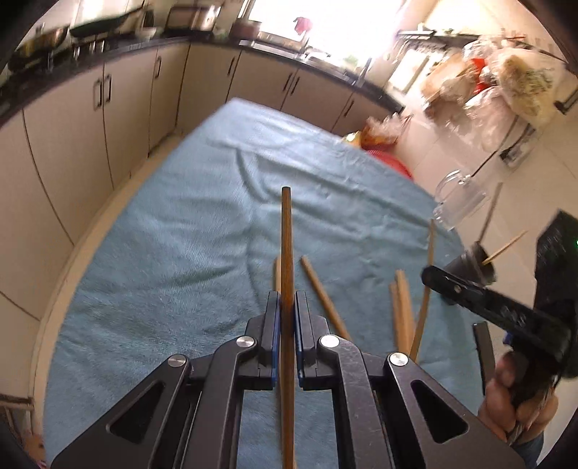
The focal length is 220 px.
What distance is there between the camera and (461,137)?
0.648 m

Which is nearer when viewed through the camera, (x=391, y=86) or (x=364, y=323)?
(x=364, y=323)

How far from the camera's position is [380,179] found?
0.466 metres

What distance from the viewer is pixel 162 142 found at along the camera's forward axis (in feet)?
4.277

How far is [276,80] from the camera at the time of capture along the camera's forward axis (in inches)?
43.65

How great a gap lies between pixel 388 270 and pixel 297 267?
146 millimetres

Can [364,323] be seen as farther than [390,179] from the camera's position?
No

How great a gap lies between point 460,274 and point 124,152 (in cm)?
138.8

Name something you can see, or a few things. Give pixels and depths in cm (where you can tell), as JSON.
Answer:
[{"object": "dark brown chopstick", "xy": [287, 235]}, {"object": "dark cup", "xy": [476, 263], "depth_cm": 25.5}, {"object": "clear glass mug", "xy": [459, 198]}, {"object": "blue towel", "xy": [180, 252], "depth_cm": 19.4}]

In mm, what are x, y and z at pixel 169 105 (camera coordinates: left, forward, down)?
(778, 1114, -886)

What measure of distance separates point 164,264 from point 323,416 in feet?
0.654

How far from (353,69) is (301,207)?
182.7 cm

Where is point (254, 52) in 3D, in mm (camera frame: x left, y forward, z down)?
(194, 961, -1124)

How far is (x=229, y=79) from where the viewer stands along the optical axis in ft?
3.614

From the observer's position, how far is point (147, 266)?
0.172 metres

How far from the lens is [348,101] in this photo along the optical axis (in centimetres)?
116.5

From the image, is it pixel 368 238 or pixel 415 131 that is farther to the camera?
pixel 415 131

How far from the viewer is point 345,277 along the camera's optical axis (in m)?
0.256
